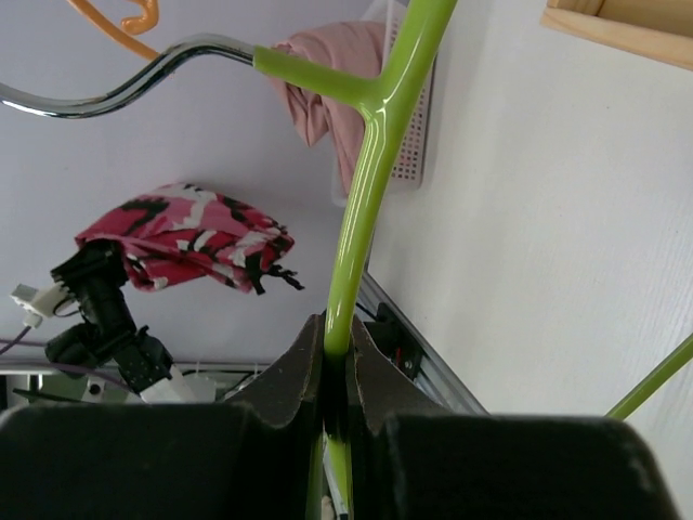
(1) What's the z-distance of the spot at pixel (650,338) from the camera? In inches, please.
Solution: 12.8
(2) What's the z-distance of the spot at pixel (486,46) from the camera? In inches, please.
Solution: 22.5
(3) What's the z-distance of the spot at pixel (430,151) from the camera? In inches, please.
Solution: 28.1
